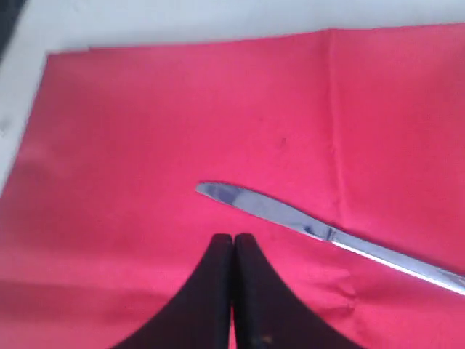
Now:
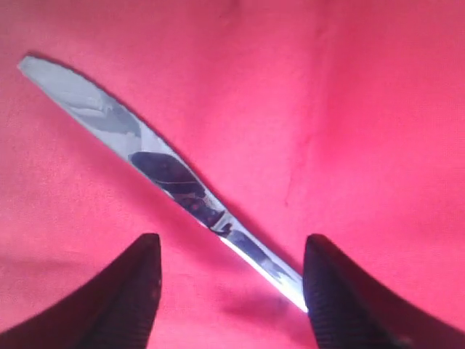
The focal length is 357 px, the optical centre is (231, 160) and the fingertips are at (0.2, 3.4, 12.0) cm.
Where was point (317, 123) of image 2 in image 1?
[342, 189]
